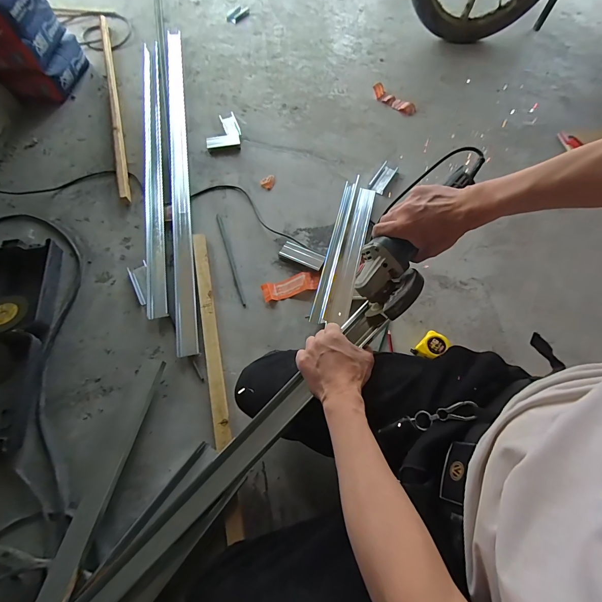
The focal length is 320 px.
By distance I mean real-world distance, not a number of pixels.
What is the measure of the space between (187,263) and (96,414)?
414 millimetres

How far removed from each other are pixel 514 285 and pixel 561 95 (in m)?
0.899

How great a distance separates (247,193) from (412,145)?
22.32 inches

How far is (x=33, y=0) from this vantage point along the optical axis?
967mm

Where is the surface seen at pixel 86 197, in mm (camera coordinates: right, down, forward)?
(-635, -306, 961)

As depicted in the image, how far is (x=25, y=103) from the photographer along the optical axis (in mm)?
1085

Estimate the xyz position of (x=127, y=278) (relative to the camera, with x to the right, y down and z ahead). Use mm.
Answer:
(-455, -58, 848)

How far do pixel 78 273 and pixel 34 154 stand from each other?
47.7 centimetres

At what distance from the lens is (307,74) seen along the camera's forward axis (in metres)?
1.218

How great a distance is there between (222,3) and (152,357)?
1594 mm

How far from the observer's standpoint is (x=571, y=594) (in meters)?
0.201

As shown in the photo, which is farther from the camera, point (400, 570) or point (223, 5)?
point (223, 5)

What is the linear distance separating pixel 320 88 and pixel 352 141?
0.297 metres

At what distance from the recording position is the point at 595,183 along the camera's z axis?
358mm

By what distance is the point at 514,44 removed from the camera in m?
1.323

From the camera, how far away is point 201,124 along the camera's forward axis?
108.9cm

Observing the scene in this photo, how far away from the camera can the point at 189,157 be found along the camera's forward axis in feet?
3.357

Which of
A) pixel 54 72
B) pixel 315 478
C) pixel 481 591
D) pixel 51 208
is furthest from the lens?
pixel 54 72

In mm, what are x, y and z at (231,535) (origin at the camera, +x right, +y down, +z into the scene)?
(-123, 421, 568)

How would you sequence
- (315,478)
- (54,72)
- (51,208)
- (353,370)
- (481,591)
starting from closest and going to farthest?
1. (481,591)
2. (353,370)
3. (315,478)
4. (51,208)
5. (54,72)

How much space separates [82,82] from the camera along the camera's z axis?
1.182 m

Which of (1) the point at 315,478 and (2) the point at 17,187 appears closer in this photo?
(1) the point at 315,478

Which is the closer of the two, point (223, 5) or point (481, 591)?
point (481, 591)
